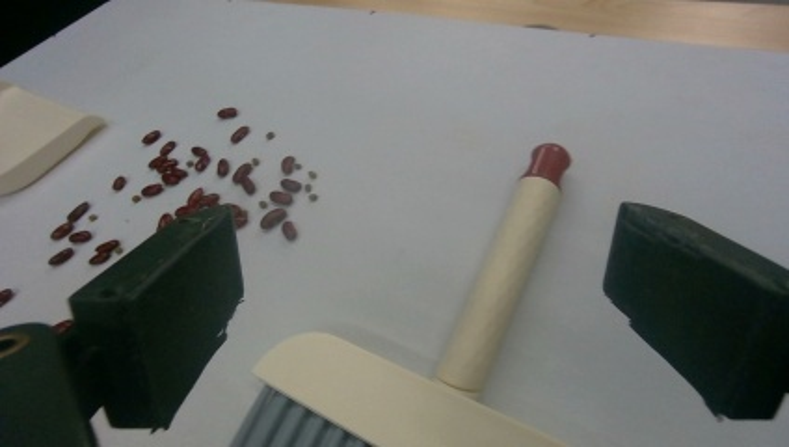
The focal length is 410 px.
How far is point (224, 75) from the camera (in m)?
0.372
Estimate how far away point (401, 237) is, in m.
0.230
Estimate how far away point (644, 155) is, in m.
0.235
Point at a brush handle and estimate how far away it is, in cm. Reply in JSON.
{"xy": [499, 280], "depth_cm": 19.9}
